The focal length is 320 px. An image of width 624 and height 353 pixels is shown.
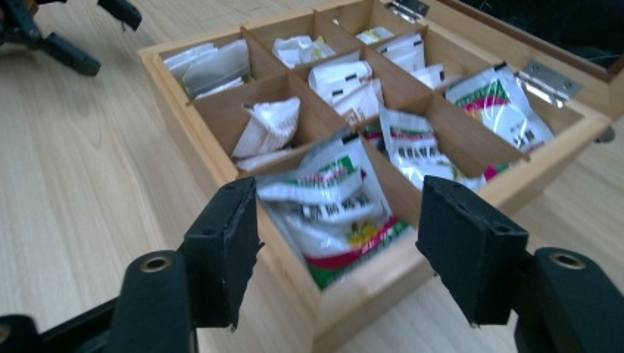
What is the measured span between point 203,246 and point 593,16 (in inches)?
87.37

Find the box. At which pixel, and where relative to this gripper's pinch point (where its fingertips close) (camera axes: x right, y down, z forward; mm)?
(368, 287), offset (14, 38, 14)

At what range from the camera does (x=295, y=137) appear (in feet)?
0.774

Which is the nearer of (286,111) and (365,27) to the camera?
(286,111)

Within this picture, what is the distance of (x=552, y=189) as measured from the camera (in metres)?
0.260

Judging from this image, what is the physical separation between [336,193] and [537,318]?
0.353ft

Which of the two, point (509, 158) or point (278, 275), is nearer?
point (278, 275)

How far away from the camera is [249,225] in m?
0.087

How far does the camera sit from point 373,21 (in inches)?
12.50

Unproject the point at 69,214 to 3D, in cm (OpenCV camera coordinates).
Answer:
(-17.3, 2.7, 22.8)

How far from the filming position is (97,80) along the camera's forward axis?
0.328 metres

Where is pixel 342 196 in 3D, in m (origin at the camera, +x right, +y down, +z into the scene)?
(0.016, 0.010, 0.164)

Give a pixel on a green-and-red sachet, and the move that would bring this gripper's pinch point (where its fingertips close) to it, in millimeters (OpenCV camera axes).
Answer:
[331,214], offset (1, 12, 47)

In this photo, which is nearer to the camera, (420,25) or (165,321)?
(165,321)

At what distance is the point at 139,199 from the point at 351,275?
0.182 m

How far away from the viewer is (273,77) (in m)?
0.216

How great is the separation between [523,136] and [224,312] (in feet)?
0.733

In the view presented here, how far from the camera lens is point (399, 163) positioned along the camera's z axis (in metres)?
0.181

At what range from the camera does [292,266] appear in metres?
0.130
